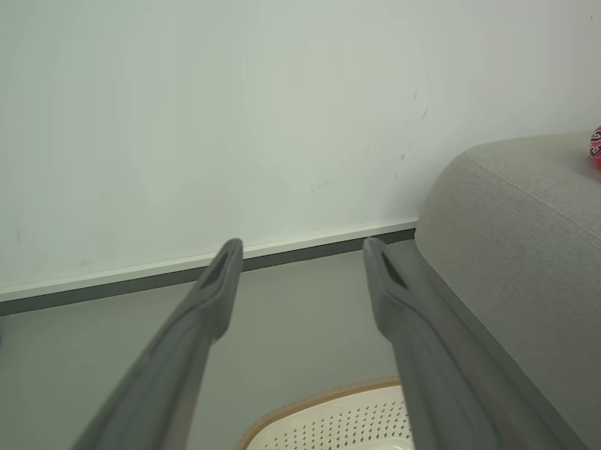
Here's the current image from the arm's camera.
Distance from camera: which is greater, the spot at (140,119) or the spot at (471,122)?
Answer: spot at (471,122)
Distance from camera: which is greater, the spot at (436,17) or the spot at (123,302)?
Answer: spot at (123,302)
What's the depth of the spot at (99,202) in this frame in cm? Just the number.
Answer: 55
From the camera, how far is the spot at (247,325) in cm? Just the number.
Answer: 62
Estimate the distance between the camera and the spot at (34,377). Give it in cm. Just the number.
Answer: 51
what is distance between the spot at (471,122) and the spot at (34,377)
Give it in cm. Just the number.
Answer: 102
